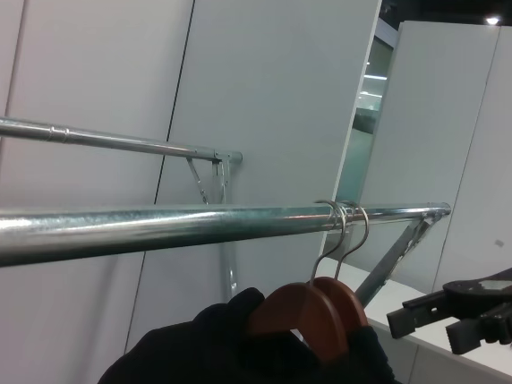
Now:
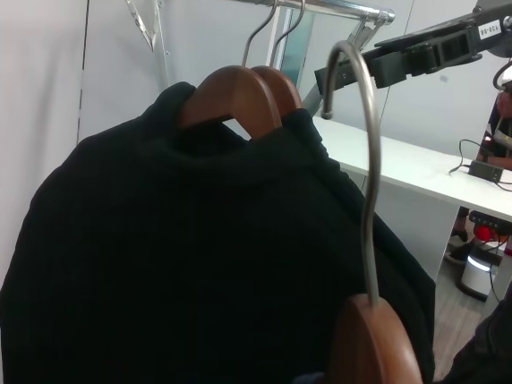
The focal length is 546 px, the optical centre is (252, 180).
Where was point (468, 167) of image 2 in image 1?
out of view
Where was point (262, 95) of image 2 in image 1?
[329, 317]
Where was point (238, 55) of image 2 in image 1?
hidden
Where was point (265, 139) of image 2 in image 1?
[332, 367]
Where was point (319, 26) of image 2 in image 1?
[369, 185]
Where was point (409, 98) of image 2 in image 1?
[463, 260]
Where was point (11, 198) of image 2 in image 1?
[65, 360]
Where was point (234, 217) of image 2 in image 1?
out of view
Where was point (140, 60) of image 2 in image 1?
hidden
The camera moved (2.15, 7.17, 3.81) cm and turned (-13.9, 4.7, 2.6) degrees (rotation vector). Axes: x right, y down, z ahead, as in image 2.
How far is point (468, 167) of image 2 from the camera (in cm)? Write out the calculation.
Same point in image 1: out of view, so can't triangulate
Estimated depth ≈ 186.4 cm
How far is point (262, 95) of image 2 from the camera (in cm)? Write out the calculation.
Same point in image 1: (329, 317)
Lens distortion: small
With the camera's turn undone = (329, 317) rotated by (13.9, -4.7, -2.6) degrees = (285, 179)
Shift in y = 179 - 95 = 84 px
Pixels from centre = 179 - 180 = -1 px
Depth = (focal length * move down - pixels from centre * move ahead) / shift = (546 * 7.17 - (-1) * 3.81) / 84 = (3914.82 - (-3.81)) / 84 = 3918.63 / 84 = 46.7 cm
